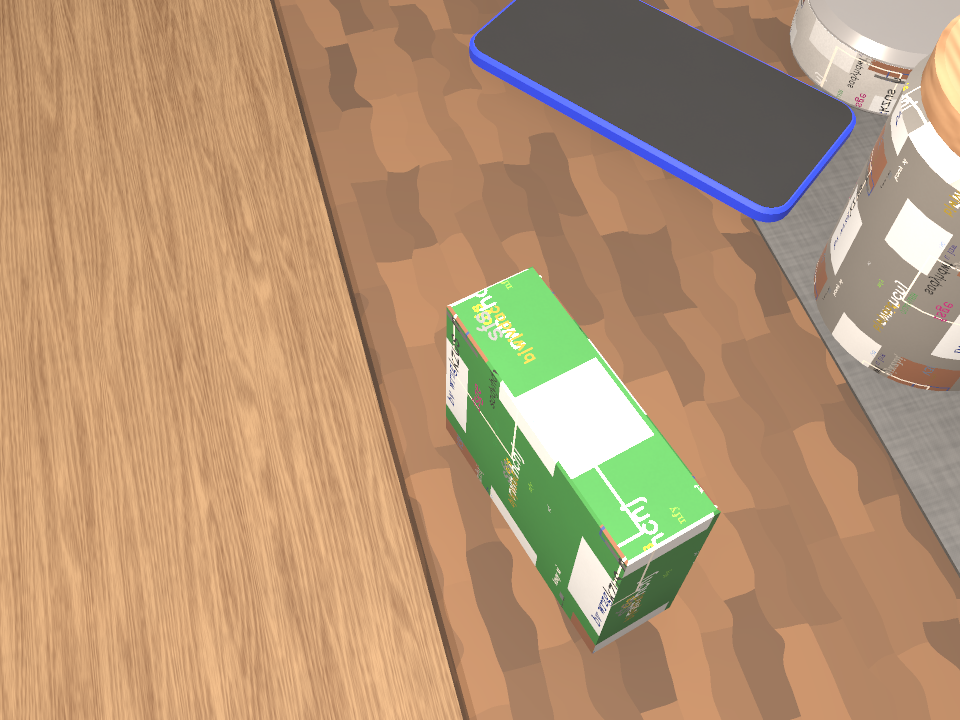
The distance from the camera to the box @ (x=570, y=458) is eleven inches.
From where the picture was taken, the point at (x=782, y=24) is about nineteen inches away.
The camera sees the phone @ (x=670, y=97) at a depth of eighteen inches.
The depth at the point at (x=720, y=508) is fourteen inches.
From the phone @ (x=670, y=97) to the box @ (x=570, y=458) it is nine inches.
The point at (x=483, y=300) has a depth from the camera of twelve inches.
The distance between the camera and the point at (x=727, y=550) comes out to fourteen inches.
